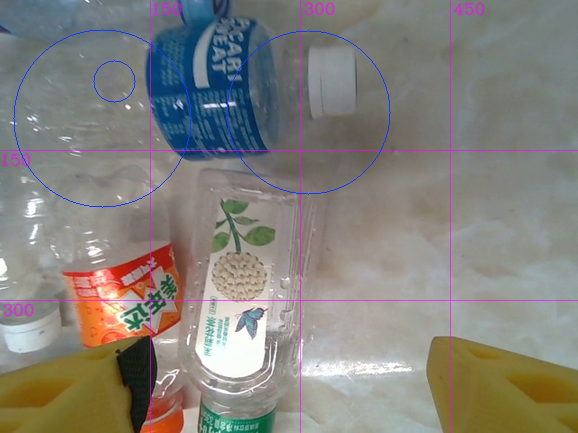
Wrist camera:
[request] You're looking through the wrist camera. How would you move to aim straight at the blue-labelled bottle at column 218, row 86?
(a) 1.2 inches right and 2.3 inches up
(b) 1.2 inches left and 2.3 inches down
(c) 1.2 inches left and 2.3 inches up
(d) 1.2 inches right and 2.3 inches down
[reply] c
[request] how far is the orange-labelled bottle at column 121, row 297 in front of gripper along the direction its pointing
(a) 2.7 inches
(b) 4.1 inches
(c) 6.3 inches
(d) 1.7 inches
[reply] a
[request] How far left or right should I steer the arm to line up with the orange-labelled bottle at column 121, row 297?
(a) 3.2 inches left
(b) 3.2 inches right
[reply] a
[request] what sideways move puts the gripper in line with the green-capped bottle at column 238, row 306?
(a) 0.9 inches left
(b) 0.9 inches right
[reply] a
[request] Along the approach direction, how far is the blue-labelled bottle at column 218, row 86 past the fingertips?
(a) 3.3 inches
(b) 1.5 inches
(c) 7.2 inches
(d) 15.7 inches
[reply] a
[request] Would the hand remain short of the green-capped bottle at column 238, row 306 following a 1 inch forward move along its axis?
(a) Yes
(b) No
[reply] a
